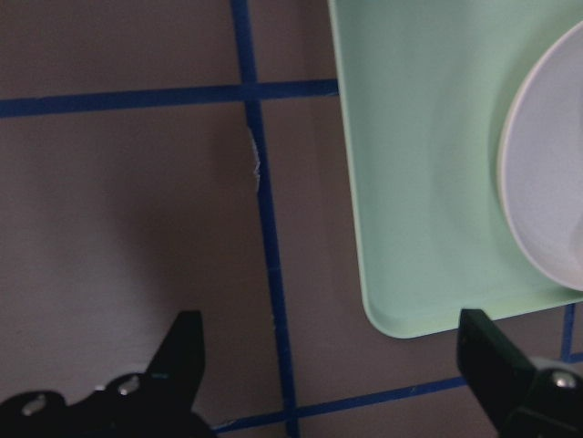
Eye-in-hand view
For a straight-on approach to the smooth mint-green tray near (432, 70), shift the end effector 0.071 m right and 0.107 m up.
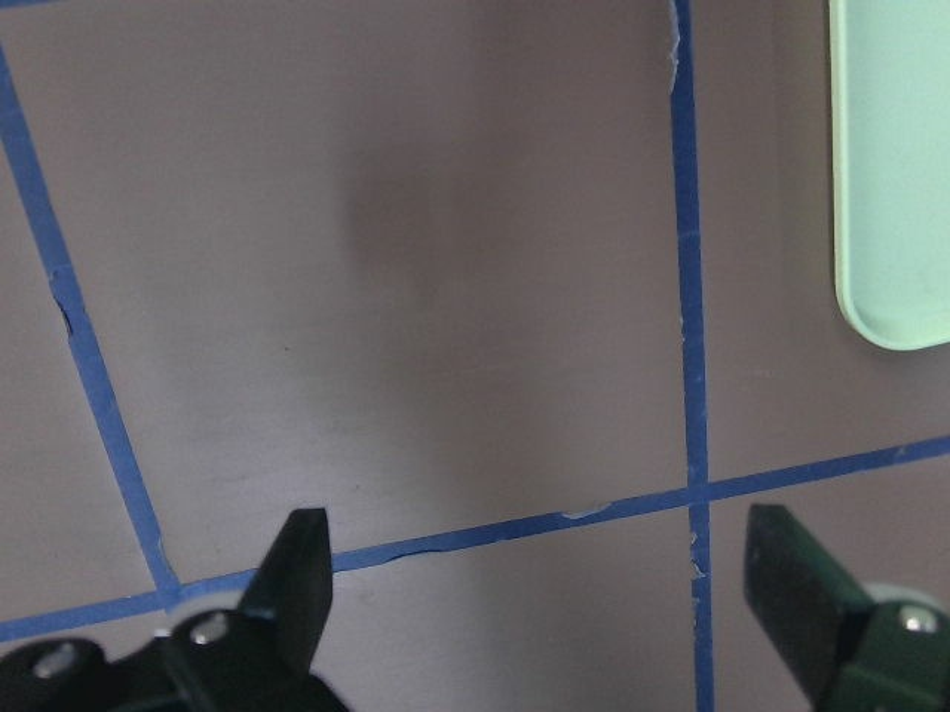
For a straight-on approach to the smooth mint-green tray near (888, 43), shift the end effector 0.141 m right and 0.133 m up.
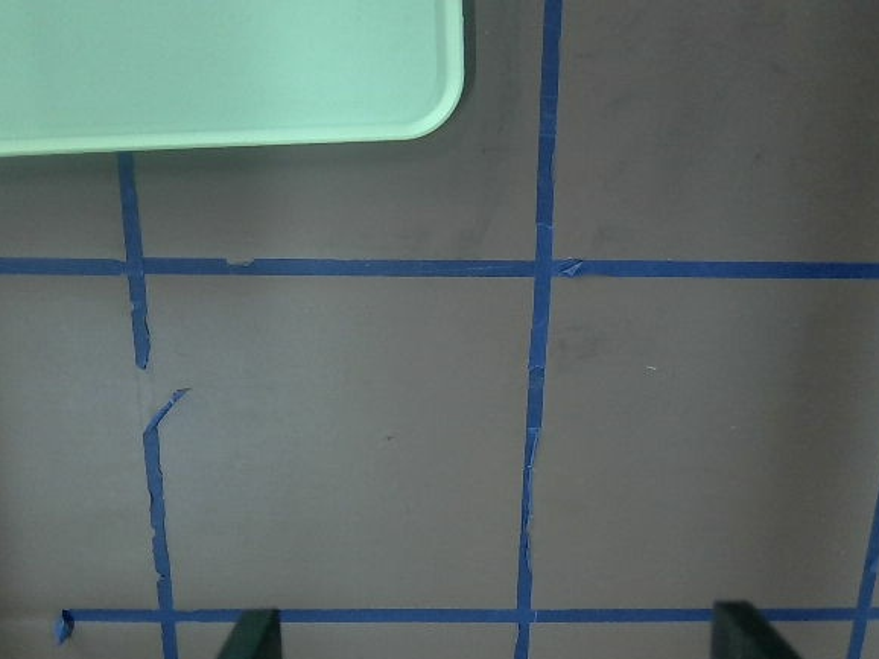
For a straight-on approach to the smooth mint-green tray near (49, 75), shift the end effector 0.230 m left and 0.195 m up.
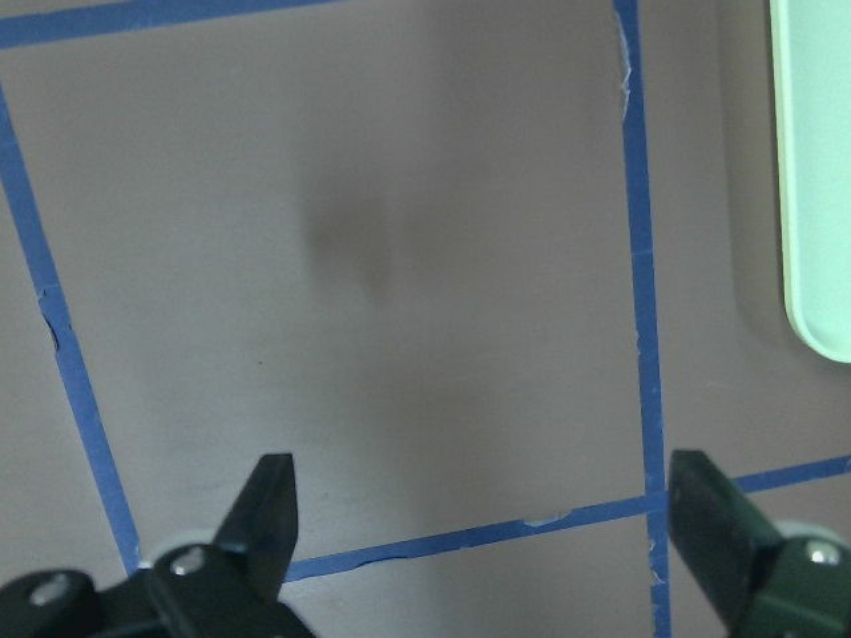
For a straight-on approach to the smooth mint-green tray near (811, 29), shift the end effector 0.137 m right and 0.133 m up.
